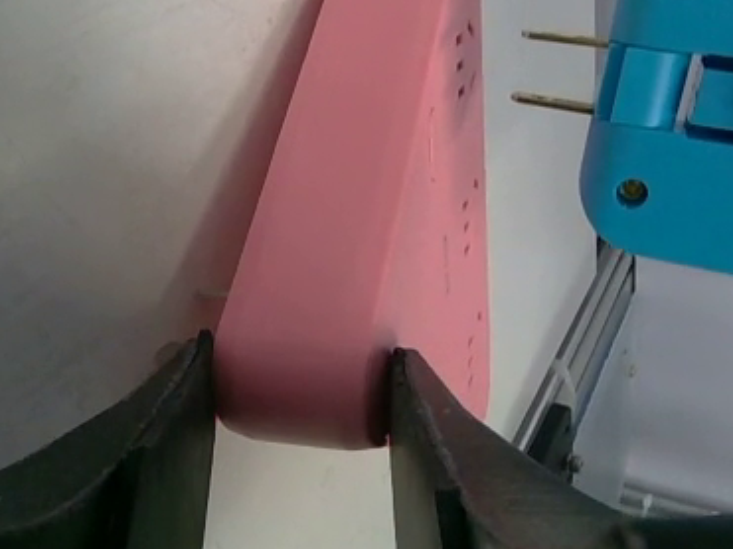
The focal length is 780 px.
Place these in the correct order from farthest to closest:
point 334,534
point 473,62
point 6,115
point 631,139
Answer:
point 334,534 > point 473,62 > point 631,139 > point 6,115

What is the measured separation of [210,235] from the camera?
16.8 cm

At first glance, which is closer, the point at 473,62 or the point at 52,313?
the point at 52,313

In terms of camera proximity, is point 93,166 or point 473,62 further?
point 473,62

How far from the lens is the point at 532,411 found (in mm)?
419

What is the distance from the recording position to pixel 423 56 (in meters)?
0.167

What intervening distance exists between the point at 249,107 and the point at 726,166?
0.099m

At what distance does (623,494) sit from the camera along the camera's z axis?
0.716 m

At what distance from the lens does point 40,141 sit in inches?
5.01

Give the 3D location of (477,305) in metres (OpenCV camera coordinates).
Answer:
(0.031, 0.009, 0.218)

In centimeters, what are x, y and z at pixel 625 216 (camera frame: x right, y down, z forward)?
(5.0, -1.1, 15.2)

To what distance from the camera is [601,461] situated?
0.593 meters

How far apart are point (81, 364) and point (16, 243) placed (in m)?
0.028

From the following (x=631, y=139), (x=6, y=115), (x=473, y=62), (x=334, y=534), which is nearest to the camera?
(x=6, y=115)

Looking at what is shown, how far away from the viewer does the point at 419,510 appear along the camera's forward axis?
9.2cm

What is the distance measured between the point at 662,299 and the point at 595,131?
492 mm

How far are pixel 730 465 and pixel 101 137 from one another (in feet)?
2.149

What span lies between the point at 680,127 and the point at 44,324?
12.1 cm

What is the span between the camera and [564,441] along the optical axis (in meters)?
0.443

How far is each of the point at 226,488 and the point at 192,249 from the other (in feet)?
0.202

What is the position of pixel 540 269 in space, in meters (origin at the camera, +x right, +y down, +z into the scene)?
(0.087, -0.003, 0.393)

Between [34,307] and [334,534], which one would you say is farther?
[334,534]

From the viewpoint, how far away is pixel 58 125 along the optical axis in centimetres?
13.0
